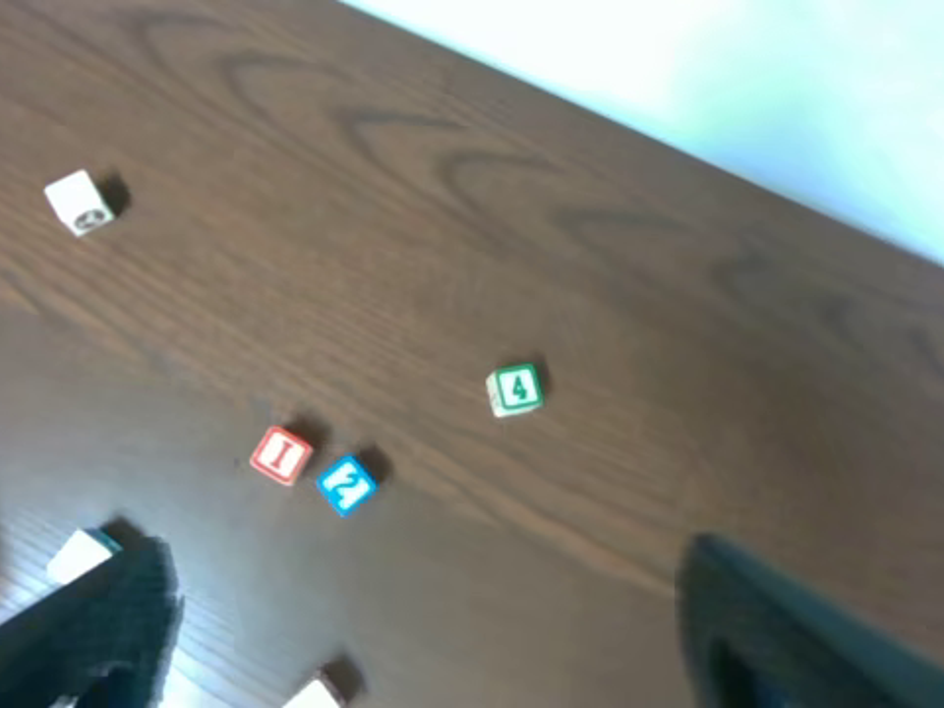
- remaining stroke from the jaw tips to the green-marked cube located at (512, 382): 329 mm
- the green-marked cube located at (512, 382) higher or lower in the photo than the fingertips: Higher
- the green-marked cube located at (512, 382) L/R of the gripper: Right
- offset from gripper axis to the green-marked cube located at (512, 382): Right by 65 mm; down by 136 mm
